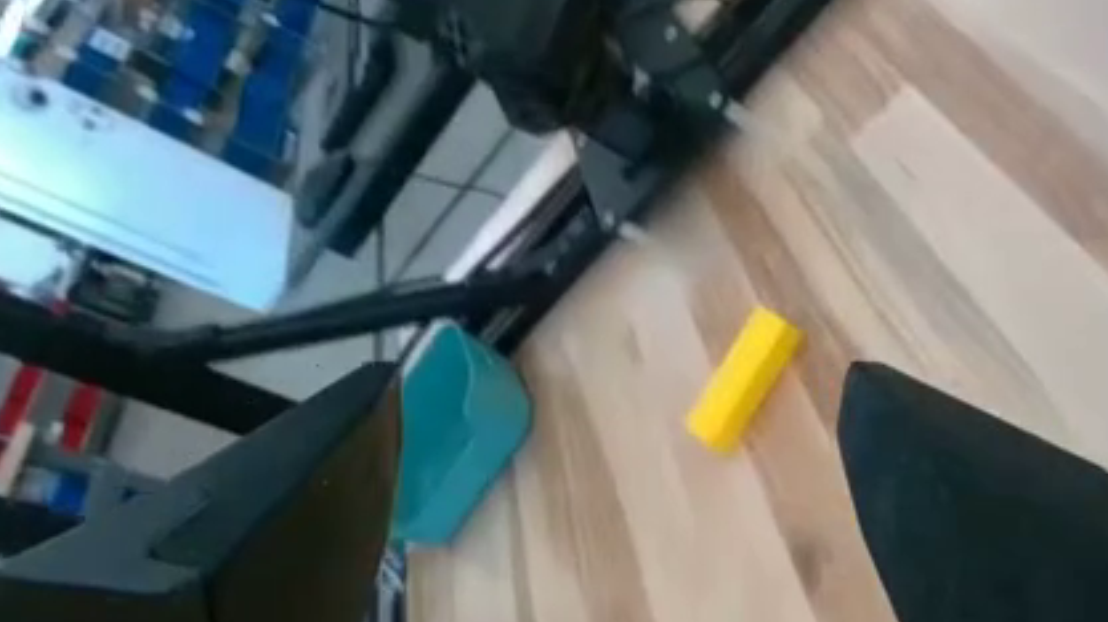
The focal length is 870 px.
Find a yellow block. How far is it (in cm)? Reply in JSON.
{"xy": [763, 346], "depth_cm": 43.5}
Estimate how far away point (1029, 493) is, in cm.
7.1
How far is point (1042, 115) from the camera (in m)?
0.377
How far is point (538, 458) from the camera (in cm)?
58.7
